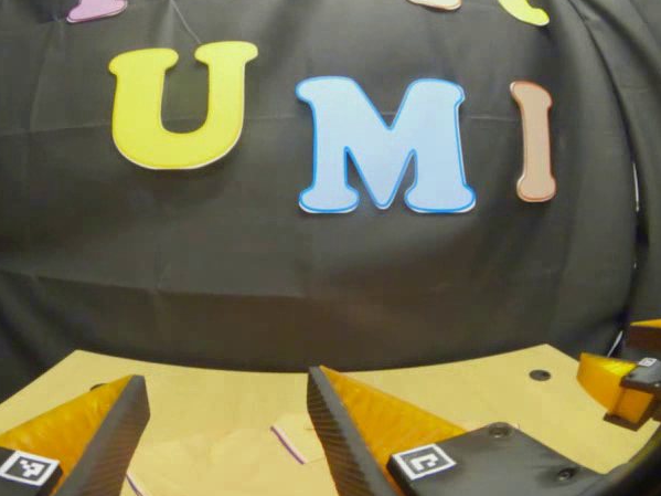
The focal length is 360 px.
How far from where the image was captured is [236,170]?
2.203 ft

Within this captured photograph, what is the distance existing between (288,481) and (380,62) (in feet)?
2.83

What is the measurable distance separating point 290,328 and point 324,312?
8.0cm

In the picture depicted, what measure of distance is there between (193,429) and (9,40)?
1238mm

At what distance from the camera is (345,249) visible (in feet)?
2.35

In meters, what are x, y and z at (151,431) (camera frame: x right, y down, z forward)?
(-0.246, 0.335, 0.430)

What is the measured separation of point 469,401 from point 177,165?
0.80 m

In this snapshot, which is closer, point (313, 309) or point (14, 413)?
point (14, 413)

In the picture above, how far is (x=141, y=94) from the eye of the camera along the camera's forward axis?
626 millimetres

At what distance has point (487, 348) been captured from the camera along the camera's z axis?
80.9 cm

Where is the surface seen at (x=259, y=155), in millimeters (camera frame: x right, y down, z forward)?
(-137, -211, 675)

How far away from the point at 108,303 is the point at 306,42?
2.601 feet

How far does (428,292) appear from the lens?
0.76 metres

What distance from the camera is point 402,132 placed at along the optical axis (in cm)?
69.9

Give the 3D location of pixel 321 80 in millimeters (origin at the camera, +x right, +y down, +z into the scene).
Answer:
(2, -392, 664)

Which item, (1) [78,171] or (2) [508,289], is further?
(2) [508,289]

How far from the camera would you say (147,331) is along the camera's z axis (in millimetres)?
671

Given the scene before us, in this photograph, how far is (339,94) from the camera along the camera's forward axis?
2.212 ft

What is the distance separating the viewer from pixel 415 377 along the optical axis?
2.283 feet

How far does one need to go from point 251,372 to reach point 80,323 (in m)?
0.41

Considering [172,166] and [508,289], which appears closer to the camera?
[172,166]
